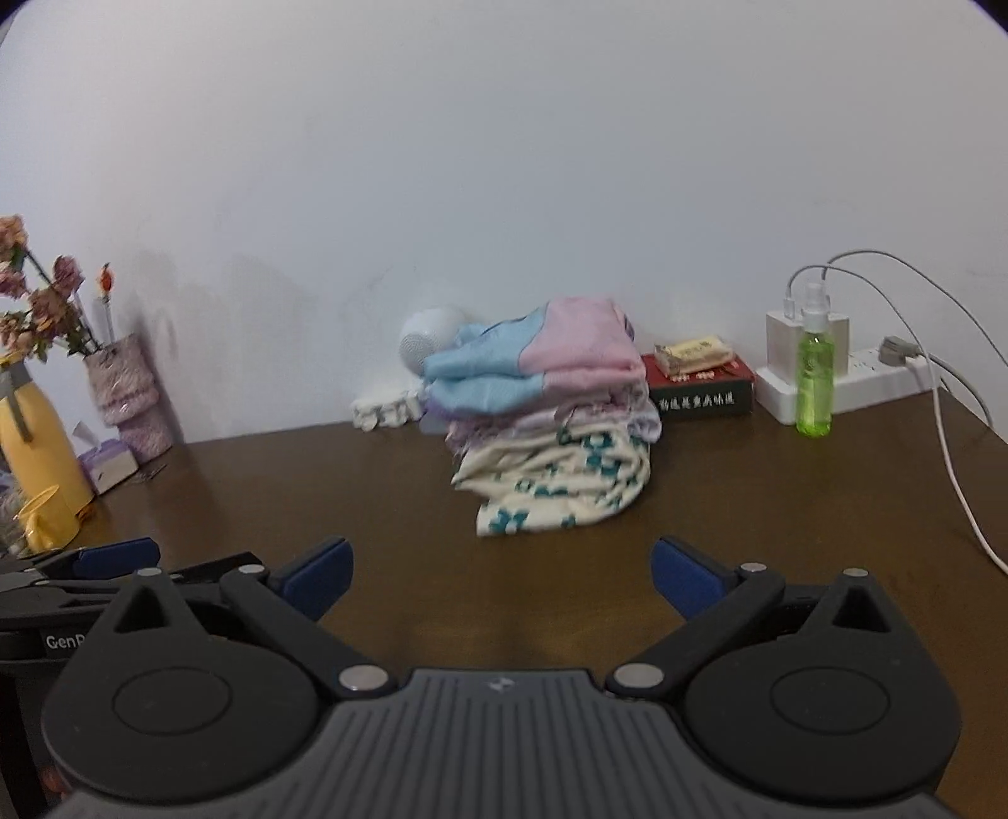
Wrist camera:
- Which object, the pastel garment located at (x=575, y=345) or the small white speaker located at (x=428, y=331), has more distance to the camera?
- That would be the small white speaker.
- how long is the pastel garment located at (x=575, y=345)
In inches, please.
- Roughly 5.9 inches.
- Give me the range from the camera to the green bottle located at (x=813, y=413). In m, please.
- 0.333 metres or so.
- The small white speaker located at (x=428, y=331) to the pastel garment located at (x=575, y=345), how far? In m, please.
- I get 0.222 metres.
